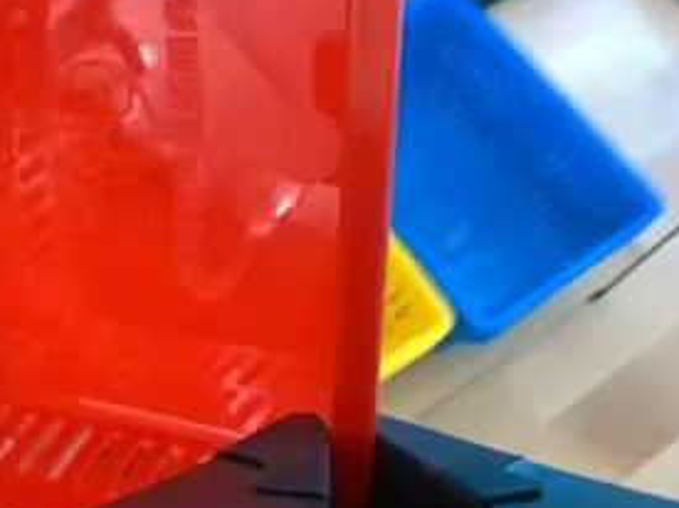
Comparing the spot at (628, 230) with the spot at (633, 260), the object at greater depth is the spot at (633, 260).
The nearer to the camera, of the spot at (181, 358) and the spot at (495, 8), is the spot at (181, 358).
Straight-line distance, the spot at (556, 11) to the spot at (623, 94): 7.8 centimetres.
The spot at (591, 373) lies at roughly 47.0 centimetres from the camera.
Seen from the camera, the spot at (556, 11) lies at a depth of 60.0 centimetres.
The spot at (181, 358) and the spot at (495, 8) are 48.9 centimetres apart.
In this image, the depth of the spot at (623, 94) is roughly 57.9 centimetres.
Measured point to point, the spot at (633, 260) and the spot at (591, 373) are 8.7 centimetres apart.
